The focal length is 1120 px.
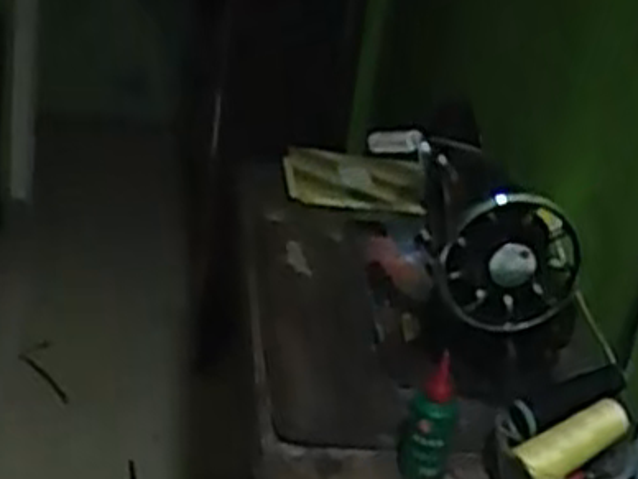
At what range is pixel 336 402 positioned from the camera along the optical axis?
103.2cm

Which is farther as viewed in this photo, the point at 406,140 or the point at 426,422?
the point at 406,140

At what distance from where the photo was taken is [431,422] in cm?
92.7

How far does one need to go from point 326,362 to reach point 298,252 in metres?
0.224

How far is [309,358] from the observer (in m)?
1.070

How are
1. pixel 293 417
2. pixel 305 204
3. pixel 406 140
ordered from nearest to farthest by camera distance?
pixel 293 417 → pixel 406 140 → pixel 305 204

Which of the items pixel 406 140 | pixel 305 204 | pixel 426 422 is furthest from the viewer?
pixel 305 204

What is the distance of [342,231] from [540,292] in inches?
15.72

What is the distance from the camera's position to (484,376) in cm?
106.9

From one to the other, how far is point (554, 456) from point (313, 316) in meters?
0.312

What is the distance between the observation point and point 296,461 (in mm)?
976

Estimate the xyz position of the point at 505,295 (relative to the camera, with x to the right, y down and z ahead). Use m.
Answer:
(0.168, 0.050, 0.999)

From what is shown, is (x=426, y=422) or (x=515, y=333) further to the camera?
(x=515, y=333)

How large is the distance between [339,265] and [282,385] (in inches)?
10.89

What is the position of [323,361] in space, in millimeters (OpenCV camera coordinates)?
(4, 116, 1067)

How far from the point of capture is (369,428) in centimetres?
101.5

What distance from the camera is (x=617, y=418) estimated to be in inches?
37.33

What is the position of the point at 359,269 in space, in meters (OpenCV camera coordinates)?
(0.047, 0.034, 1.286)

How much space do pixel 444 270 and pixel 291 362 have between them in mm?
184

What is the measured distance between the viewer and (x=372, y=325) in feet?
3.548

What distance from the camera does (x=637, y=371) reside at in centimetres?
111.0

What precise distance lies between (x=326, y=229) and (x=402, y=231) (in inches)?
4.01
